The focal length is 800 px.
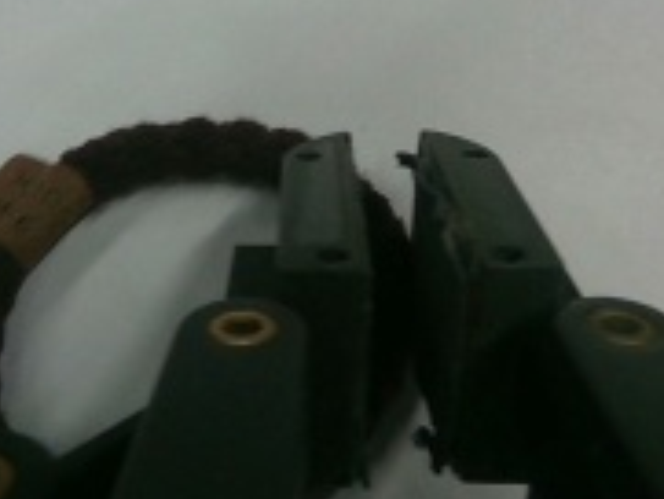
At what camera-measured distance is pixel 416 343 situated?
9.2 centimetres

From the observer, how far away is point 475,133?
0.12 meters

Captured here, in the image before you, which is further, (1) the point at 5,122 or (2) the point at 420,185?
(1) the point at 5,122

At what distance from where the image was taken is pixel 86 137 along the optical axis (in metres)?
0.12

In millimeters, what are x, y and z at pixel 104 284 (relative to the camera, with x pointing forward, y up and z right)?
(113, -5, -32)

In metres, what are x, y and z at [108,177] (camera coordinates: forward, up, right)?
(0.117, 0.011, -0.033)

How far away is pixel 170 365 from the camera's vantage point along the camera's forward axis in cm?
6.5

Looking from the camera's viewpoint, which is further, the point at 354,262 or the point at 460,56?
the point at 460,56

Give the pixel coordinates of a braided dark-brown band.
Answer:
(82, 218)

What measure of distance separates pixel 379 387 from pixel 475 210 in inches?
0.99

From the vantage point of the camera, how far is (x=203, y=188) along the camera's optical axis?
0.12 meters

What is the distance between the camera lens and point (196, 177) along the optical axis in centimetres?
12.0

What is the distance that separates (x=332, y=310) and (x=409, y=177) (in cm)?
4.9

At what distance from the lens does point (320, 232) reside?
0.08m

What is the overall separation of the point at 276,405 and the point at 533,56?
0.09 meters

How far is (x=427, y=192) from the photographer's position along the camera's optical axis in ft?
0.30

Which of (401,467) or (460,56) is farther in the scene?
(460,56)

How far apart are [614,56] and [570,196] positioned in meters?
0.03
